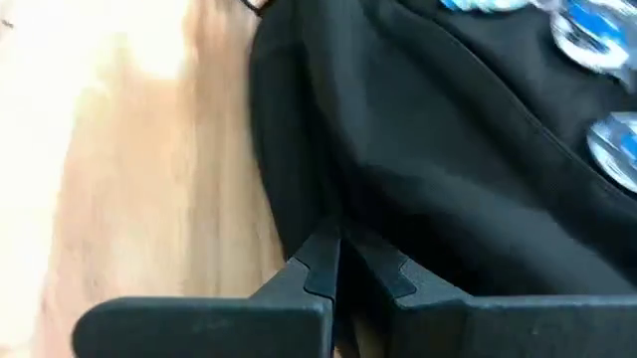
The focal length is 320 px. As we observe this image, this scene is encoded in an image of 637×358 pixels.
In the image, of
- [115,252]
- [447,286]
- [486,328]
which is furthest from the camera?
[115,252]

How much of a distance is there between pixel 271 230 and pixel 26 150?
120 mm

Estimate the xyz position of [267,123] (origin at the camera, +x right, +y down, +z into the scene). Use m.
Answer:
(-0.025, -0.028, 0.159)

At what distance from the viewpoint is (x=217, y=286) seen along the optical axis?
149 millimetres

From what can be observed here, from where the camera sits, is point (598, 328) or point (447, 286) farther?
point (447, 286)

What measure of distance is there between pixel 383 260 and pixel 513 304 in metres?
0.04

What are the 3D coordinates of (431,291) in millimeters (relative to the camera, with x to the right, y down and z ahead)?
(21, 21, 60)

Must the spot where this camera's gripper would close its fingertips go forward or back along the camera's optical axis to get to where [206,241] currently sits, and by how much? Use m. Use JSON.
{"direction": "forward", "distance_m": 0.046}

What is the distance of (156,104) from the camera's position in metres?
0.17

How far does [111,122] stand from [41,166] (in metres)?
0.04

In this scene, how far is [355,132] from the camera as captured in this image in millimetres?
124

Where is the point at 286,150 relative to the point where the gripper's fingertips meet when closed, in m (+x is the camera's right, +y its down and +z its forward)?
(-0.025, -0.032, 0.041)

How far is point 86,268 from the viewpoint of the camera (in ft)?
0.46

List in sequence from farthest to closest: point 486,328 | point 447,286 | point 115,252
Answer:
point 115,252, point 447,286, point 486,328

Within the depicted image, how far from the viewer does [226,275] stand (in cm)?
15.1

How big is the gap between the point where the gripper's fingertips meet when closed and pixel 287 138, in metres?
0.06

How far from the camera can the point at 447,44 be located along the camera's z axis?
0.14 m

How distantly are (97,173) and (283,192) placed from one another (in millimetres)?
91

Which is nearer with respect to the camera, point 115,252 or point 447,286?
point 447,286

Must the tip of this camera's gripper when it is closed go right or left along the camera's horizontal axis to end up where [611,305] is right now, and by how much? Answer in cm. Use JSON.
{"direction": "right", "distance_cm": 2.1}

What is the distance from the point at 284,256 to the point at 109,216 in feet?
0.27

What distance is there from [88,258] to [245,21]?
0.544 ft

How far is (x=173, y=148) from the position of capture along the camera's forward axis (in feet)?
0.55

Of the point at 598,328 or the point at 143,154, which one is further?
the point at 143,154

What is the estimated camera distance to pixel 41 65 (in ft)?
0.55

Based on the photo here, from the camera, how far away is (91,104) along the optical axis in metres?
0.17

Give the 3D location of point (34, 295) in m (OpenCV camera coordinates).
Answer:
(-0.115, 0.047, 0.130)
